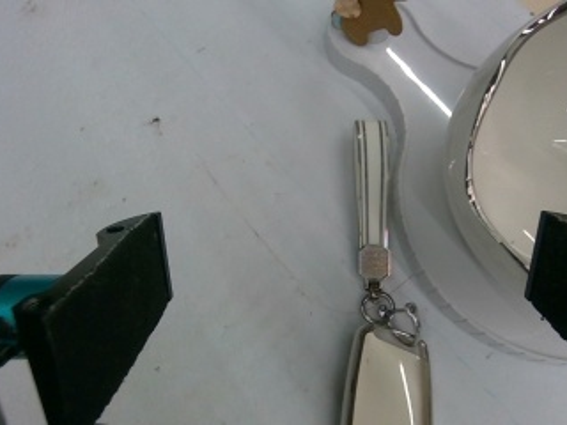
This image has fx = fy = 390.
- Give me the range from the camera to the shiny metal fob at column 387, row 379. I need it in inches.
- 7.1 in
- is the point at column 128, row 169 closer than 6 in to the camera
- Nope
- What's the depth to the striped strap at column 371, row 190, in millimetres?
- 207 mm
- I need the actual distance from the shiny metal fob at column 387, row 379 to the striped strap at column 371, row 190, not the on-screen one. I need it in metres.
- 0.096 m
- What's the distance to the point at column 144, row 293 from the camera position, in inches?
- 3.3 in
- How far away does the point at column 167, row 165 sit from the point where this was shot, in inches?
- 8.9 in
